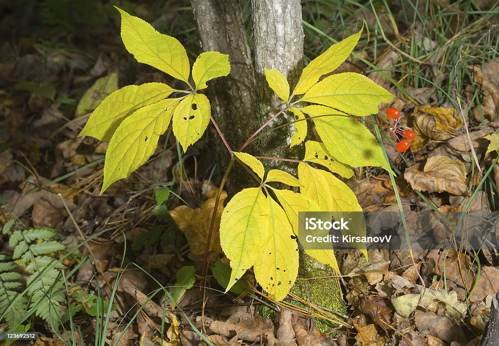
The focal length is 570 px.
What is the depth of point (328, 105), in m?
0.609
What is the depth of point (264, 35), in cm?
65.2
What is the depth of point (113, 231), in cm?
92.7
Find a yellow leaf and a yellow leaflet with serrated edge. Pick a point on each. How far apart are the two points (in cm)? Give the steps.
Yellow leaf: at (277, 256), depth ≈ 60.2 cm
Yellow leaflet with serrated edge: at (244, 230), depth ≈ 58.9 cm
Difference in the image plane ≈ 4.5 cm
Depth difference = 60.2 − 58.9 = 1.3 cm
Straight-line distance = √(difference in the image plane² + depth difference²) = √(4.5² + 1.3²) = 4.7 cm
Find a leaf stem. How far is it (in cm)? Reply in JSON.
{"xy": [262, 127], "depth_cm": 65.6}
